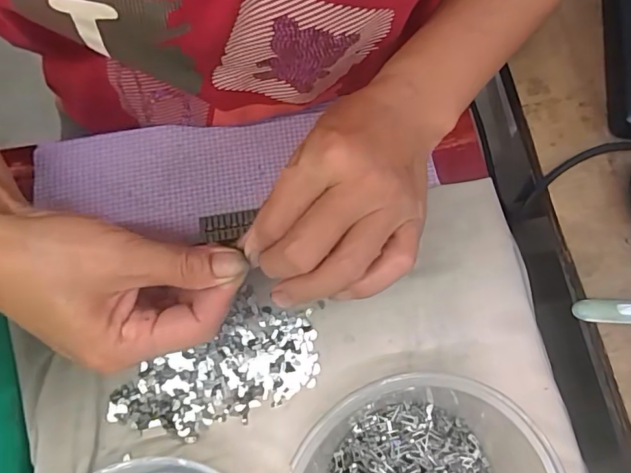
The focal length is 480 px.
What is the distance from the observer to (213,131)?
36.0 cm

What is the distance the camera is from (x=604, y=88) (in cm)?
31.5

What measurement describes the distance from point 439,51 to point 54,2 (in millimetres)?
182

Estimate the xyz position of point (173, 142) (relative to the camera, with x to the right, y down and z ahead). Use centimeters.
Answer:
(-9.6, -6.7, 36.1)

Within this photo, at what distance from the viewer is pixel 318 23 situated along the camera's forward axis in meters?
0.242

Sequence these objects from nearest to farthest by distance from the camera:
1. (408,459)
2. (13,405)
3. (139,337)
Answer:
(139,337) → (408,459) → (13,405)

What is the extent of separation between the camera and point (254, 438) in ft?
1.002

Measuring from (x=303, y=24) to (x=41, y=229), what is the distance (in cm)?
15.1

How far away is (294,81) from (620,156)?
224mm

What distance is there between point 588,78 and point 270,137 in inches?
9.22

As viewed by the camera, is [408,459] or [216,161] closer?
[408,459]

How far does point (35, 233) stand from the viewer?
229 mm

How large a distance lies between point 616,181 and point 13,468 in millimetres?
398

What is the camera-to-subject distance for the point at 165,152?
35.9cm

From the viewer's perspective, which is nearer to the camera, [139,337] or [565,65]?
[139,337]

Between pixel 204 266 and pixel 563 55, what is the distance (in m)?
0.285

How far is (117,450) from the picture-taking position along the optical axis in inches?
12.11

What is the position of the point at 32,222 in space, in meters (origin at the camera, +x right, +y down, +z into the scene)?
(-0.118, -0.007, 0.231)

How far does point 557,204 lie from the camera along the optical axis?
0.298 meters

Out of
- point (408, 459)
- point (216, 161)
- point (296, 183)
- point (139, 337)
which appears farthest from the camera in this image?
point (216, 161)

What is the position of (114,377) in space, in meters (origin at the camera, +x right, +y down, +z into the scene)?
(-0.115, 0.083, 0.316)

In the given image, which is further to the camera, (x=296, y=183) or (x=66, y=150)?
(x=66, y=150)

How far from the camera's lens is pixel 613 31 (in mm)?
318
